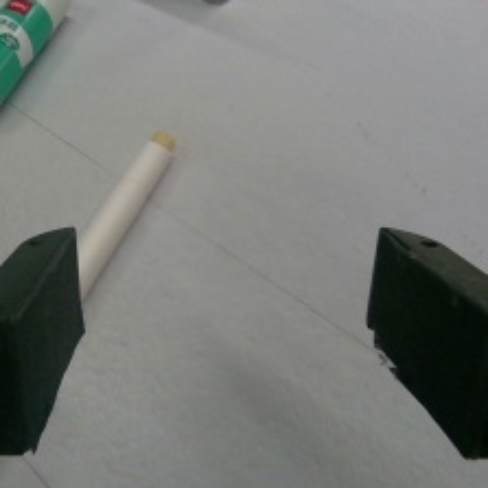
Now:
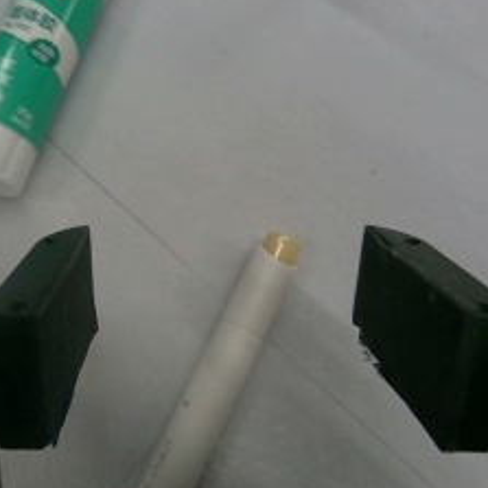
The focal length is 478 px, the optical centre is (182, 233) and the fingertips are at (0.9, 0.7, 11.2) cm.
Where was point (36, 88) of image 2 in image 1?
[1, 59]
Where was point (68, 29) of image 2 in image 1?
[25, 30]
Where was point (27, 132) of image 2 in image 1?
out of view
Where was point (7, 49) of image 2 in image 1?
out of view
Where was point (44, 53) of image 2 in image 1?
[9, 41]
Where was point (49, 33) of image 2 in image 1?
[12, 31]
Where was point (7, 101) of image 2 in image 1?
out of view
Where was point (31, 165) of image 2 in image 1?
out of view
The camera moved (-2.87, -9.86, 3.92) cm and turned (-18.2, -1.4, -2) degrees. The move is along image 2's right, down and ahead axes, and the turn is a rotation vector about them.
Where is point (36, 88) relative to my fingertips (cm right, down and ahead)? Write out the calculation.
Match in image 1: (1, 59)
Lens distortion: small
Without the rotation = (1, 59) rotated by (18.2, 1.4, 2) degrees = (-10, -148)
Parallax in y = -148 − 88 = -236 px
Pixels from centre = -148 − 233 = -381 px
Depth = (focal length × move down − pixels from centre × move ahead) ÷ parallax = (478 × (-9.86) − (-381) × 3.92) ÷ (-236) = (-4713.08 − (-1493.52)) ÷ (-236) = -3219.56 ÷ (-236) = 13.6 cm
Right of the camera = (x − centre x) × depth ÷ focal length = (36 − 182) × 13.6 ÷ 478 = -4.2 cm
Down from the camera = (y − centre y) × depth ÷ focal length = (88 − 233) × 13.6 ÷ 478 = -4.1 cm
Offset = (right, down, depth) − fingertips = (-4.2, -4.1, 13.6) − (0.9, 0.7, 11.2) = (-5.1, -4.8, 2.4) cm
Between the fingers? no
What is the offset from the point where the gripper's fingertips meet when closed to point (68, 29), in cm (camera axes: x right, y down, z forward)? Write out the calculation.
Match in image 1: (25, 30)
Lens distortion: small
Without the rotation = (25, 30) rotated by (18.2, 1.4, 2) degrees = (16, -190)
Parallax in y = -190 − 29 = -219 px
Pixels from centre = -190 − 233 = -423 px
Depth = (focal length × move down − pixels from centre × move ahead) ÷ parallax = (478 × (-9.86) − (-423) × 3.92) ÷ (-219) = (-4713.08 − (-1658.16)) ÷ (-219) = -3054.92 ÷ (-219) = 13.9 cm
Right of the camera = (x − centre x) × depth ÷ focal length = (68 − 182) × 13.9 ÷ 478 = -3.3 cm
Down from the camera = (y − centre y) × depth ÷ focal length = (29 − 233) × 13.9 ÷ 478 = -5.9 cm
Offset = (right, down, depth) − fingertips = (-3.3, -5.9, 13.9) − (0.9, 0.7, 11.2) = (-4.2, -6.6, 2.7) cm
Between the fingers? no
